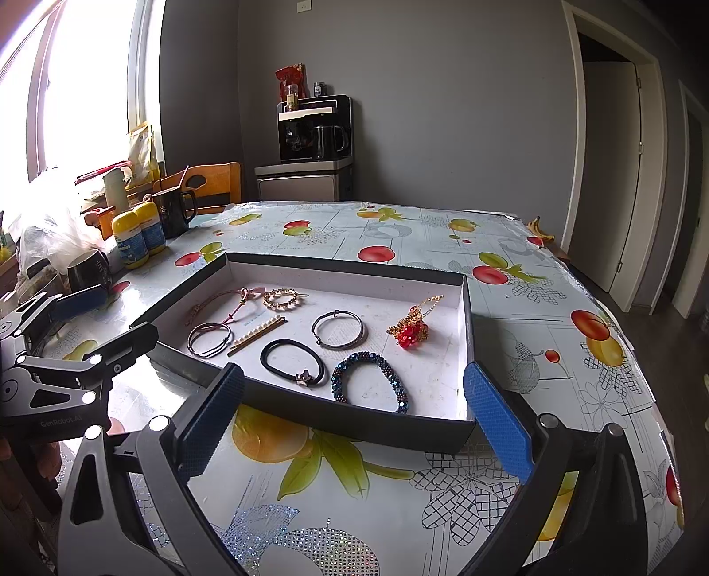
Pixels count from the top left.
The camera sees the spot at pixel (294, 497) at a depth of 12 cm.
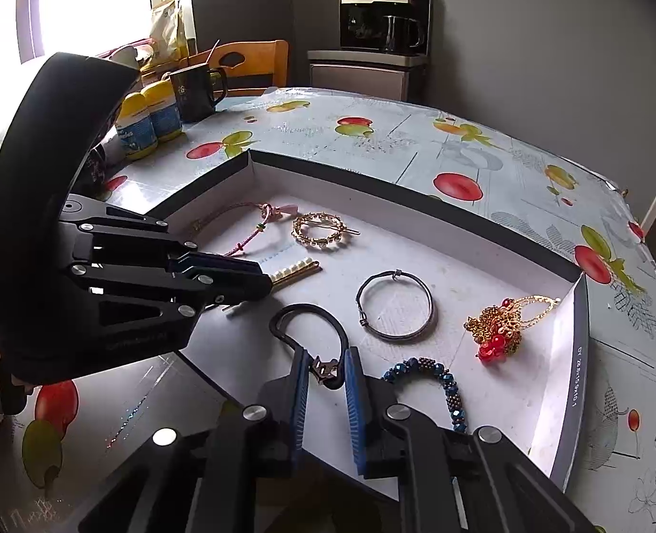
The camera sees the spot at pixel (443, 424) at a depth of 12 cm.
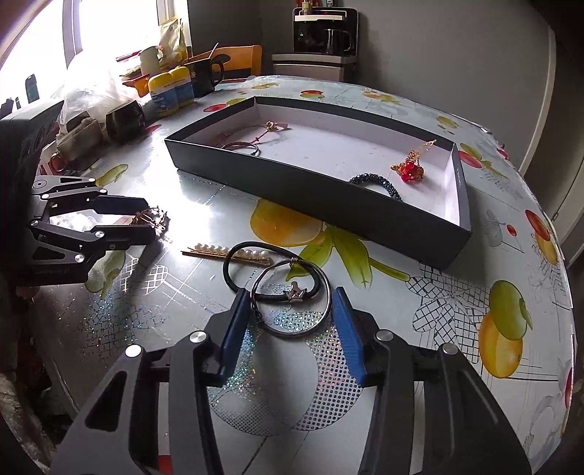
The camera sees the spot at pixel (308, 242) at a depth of 16 cm.
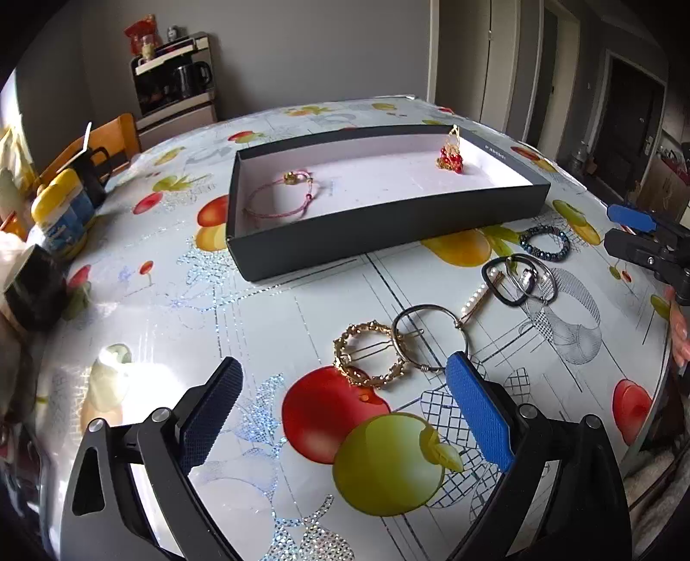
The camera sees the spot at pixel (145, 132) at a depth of 70 cm.
